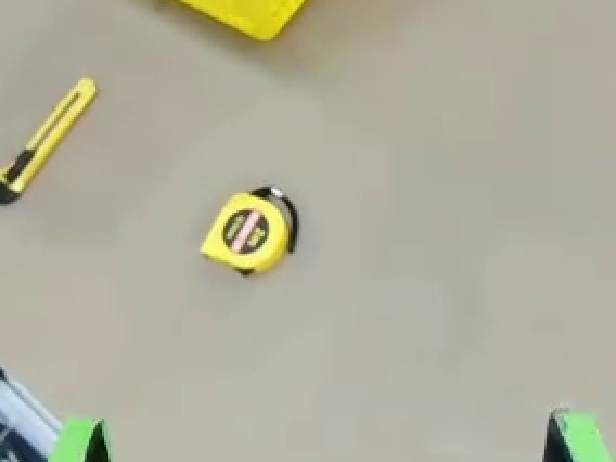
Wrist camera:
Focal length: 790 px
Q1. Is the breadth of the tape measure at pixel (250, 235) smaller than 10 centimetres?
A1. Yes

